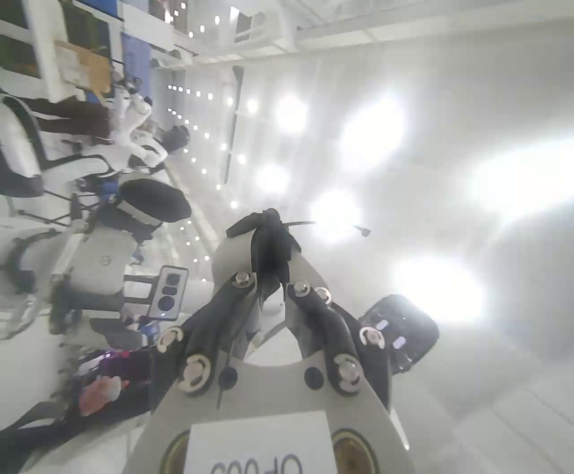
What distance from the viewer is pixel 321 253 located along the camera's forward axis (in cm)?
472.5

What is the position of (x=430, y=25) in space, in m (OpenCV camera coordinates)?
(2.512, -3.400, 3.243)

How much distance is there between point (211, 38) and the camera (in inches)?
218.80

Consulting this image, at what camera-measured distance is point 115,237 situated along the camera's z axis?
6.85 inches

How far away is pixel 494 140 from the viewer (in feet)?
9.624

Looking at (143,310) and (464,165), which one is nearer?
(143,310)

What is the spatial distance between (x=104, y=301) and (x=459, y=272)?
4619 mm

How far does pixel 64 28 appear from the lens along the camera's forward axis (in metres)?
1.479

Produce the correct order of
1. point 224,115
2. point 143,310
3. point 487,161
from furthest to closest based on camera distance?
point 224,115, point 487,161, point 143,310

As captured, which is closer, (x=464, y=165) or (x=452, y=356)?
(x=464, y=165)

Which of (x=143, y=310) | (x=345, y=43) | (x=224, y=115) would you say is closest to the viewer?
(x=143, y=310)

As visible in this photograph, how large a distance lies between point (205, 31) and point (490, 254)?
844.6cm

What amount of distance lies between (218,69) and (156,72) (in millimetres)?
1704

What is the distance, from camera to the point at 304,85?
4599 mm

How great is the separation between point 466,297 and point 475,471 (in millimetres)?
3072

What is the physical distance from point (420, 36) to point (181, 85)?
20.288 feet

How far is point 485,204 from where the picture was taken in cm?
307.2

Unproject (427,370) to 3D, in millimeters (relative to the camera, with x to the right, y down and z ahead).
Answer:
(2898, 2594, 3832)

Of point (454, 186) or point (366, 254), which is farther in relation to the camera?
point (366, 254)

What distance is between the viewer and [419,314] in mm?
512

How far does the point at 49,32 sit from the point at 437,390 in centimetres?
654.9

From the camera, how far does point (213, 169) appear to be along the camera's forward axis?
656.2 cm

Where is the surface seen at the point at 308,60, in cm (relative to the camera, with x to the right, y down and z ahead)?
(73.8, -393.3, 450.6)
